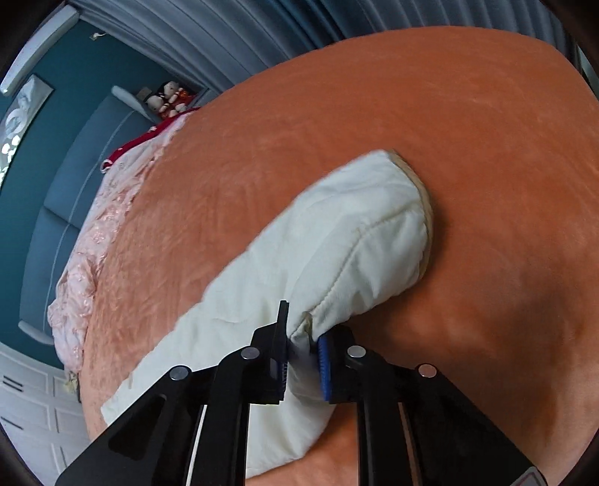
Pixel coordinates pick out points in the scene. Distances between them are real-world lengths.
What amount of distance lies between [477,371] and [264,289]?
0.155 m

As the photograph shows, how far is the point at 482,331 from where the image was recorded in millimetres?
90

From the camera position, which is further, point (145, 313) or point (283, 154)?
point (145, 313)

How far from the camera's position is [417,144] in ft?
0.526

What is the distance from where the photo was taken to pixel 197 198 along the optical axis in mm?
357

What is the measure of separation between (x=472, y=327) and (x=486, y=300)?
0.017 metres

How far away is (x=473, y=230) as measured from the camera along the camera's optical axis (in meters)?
0.113

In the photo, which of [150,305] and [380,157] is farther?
[150,305]

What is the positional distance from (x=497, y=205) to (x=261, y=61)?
1361 millimetres

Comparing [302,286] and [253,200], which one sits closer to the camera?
[302,286]

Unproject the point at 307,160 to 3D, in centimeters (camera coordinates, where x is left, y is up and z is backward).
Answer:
(-0.5, 9.5, -22.9)

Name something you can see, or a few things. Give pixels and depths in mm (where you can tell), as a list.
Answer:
- tan-edged cuff (426,208): 114 mm
- blue padded headboard (75,179)

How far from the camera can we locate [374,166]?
5.79 inches

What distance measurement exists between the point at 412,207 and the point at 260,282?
124 millimetres

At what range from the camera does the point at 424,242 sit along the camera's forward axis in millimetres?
112

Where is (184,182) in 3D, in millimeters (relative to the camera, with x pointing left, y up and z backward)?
(258, 150, -445)

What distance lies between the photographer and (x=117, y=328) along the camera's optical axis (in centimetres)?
40.2

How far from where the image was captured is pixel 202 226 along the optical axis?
305 millimetres
